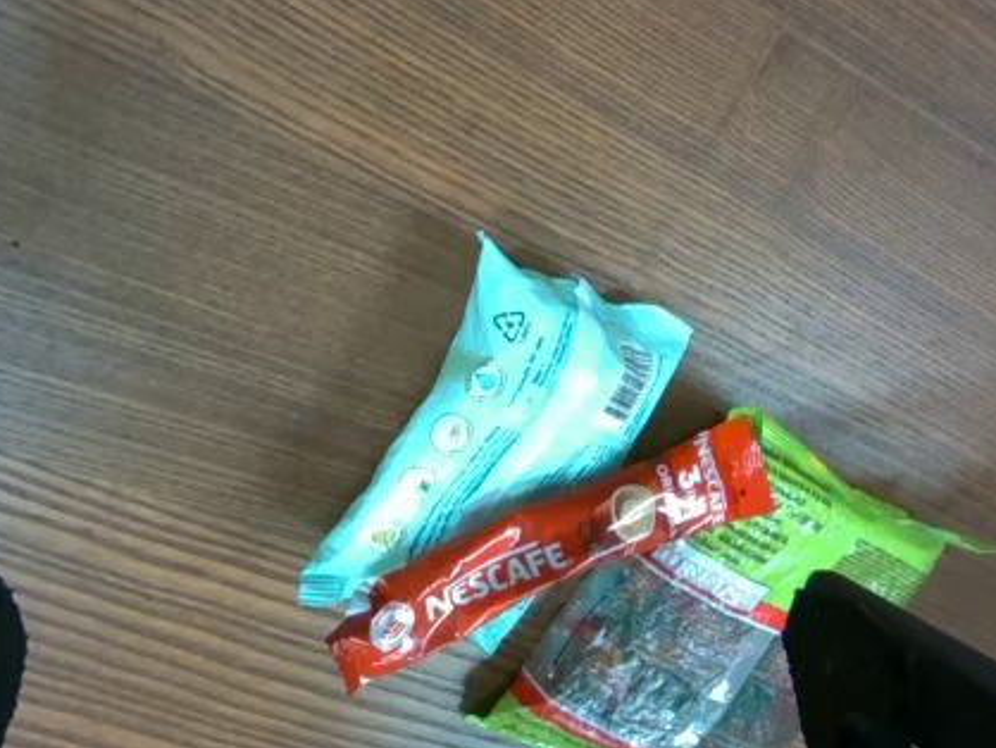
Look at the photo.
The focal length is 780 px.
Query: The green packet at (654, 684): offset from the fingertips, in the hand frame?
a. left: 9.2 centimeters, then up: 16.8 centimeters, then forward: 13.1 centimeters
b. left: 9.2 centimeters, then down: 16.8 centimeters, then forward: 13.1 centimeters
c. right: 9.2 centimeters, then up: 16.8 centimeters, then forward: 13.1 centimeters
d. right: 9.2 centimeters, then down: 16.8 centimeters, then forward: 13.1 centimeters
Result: d
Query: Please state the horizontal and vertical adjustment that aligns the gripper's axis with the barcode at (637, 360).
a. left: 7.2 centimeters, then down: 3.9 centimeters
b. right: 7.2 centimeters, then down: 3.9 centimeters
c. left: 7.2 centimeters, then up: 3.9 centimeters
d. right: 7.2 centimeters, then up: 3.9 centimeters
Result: b
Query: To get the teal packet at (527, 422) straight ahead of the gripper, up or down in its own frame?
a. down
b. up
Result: a
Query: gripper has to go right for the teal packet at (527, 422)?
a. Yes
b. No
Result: a
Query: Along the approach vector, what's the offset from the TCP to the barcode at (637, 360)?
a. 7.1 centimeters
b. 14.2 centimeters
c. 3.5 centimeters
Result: b
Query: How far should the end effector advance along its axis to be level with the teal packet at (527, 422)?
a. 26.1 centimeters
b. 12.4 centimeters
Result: b
